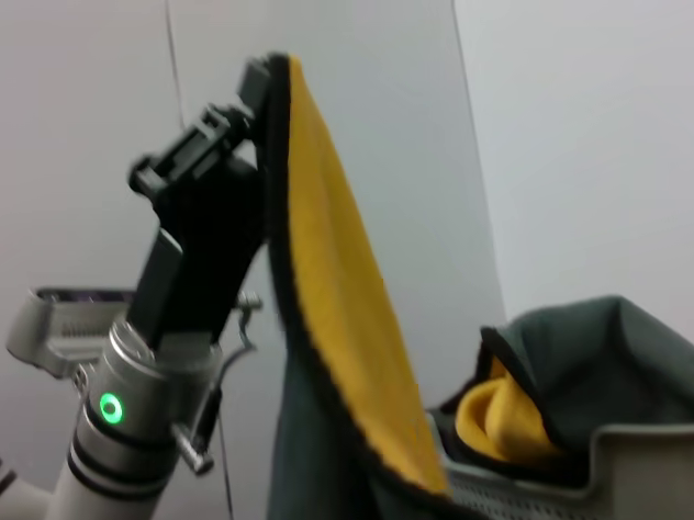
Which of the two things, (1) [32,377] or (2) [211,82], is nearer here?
(1) [32,377]

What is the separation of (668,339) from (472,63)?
2.078ft

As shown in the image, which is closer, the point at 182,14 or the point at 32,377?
the point at 32,377

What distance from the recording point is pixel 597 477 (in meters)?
0.354

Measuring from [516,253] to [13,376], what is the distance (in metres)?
0.602

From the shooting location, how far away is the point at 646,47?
2.189 feet

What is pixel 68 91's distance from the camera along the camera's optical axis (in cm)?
76.3

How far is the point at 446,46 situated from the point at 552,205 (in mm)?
294

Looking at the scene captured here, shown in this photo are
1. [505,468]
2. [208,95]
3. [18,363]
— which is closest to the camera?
[505,468]

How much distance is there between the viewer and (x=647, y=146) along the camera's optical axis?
67.1 centimetres

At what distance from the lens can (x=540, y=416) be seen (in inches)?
14.12

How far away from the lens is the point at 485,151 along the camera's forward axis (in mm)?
910

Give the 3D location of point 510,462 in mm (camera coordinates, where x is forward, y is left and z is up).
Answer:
(410, -100, -125)

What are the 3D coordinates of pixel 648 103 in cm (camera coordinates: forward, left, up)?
(66.9, -30.2, 15.7)

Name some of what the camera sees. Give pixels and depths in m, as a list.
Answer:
- storage box (612, 471): 0.347 m

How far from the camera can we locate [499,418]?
0.385 meters

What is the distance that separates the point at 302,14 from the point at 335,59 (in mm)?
71

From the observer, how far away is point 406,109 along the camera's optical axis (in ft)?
2.950
